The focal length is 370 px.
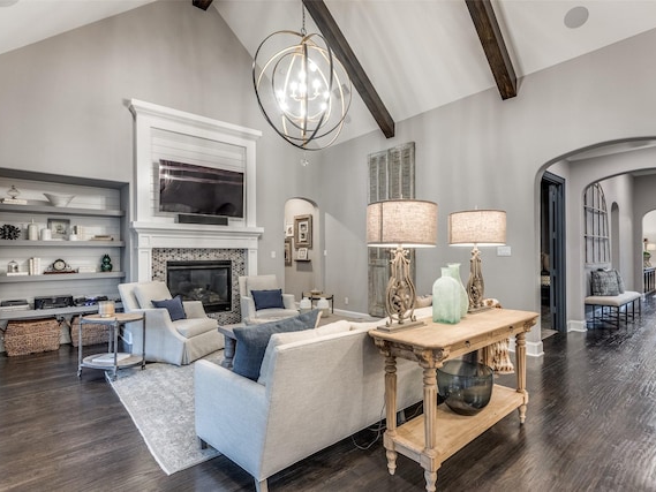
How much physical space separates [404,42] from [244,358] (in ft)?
16.2

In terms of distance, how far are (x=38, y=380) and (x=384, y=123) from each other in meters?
5.78

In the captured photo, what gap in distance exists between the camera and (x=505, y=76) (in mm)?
4584

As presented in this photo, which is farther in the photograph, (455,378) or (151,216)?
(151,216)

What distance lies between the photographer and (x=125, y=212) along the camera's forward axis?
543 centimetres

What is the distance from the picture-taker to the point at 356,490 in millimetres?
2009

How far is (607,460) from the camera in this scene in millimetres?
2328

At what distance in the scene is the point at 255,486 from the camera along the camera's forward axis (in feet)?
6.63

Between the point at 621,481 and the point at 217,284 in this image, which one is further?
the point at 217,284

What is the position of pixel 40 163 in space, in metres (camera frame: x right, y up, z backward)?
(-3.63, 1.05, -4.58)

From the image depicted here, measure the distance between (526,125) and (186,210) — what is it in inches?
195

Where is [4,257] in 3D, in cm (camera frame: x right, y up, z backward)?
(-430, -15, -480)

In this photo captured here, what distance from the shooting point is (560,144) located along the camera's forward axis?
443cm

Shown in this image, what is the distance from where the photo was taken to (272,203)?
6.98 metres

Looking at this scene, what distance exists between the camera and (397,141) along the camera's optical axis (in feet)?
20.8

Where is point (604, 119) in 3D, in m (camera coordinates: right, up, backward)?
(3.04, 1.39, -4.11)

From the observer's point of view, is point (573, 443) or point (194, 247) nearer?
point (573, 443)

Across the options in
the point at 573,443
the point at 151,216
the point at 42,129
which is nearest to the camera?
the point at 573,443

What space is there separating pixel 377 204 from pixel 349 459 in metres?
1.60

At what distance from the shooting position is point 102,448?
2.40 m

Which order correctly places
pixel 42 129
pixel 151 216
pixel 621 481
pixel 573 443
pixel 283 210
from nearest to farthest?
1. pixel 621 481
2. pixel 573 443
3. pixel 42 129
4. pixel 151 216
5. pixel 283 210

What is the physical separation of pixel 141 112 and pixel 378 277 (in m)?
4.62

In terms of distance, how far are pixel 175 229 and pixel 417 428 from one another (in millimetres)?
4579
